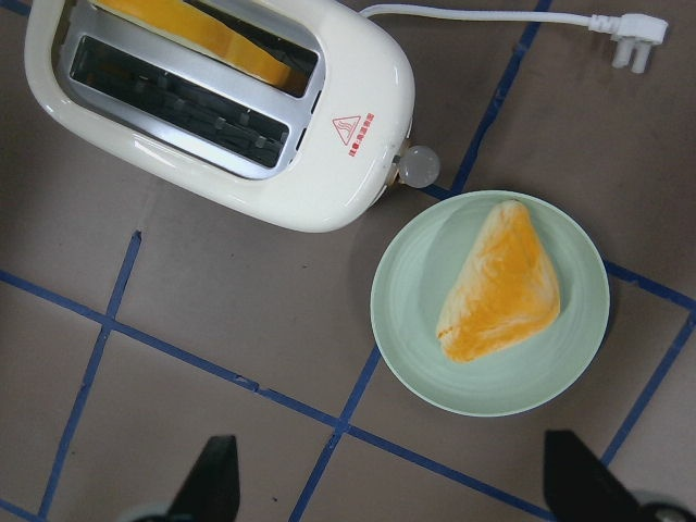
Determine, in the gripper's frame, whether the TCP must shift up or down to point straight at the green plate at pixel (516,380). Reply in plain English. To aim directly at the green plate at pixel (516,380), the end effector must shift, in its own frame, down.
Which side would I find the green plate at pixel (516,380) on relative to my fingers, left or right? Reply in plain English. To line up with the green plate, the gripper must shift right.
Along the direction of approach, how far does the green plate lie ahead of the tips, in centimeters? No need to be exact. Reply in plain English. The forward offset of the green plate from the gripper's fingertips along the tool axis is 28 centimetres.
